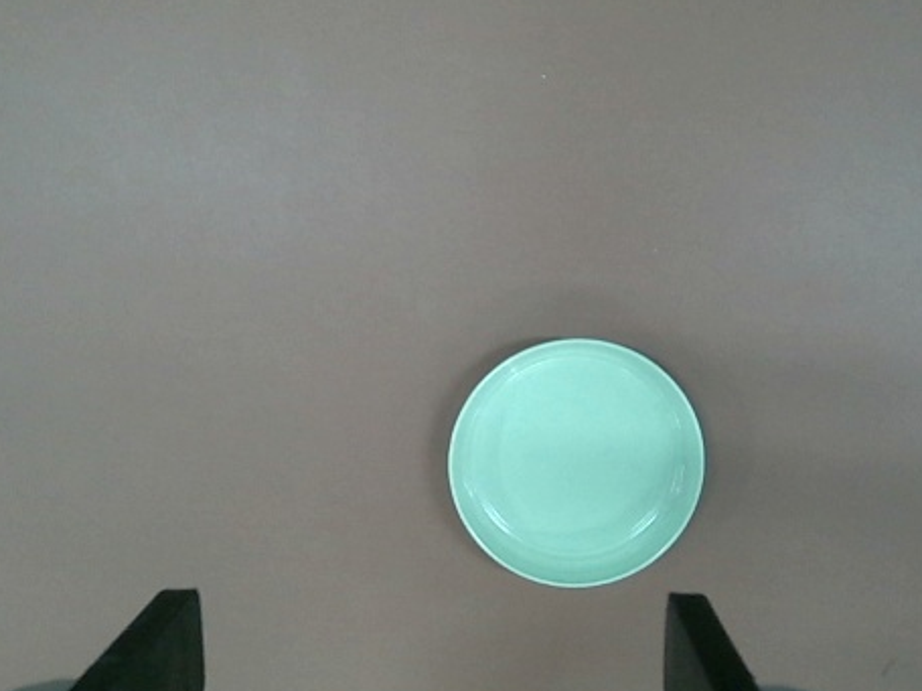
1. What depth does the camera see the green plate at?
About 63.6 cm.
2. From this photo, how wide is the green plate?
About 19.9 cm.
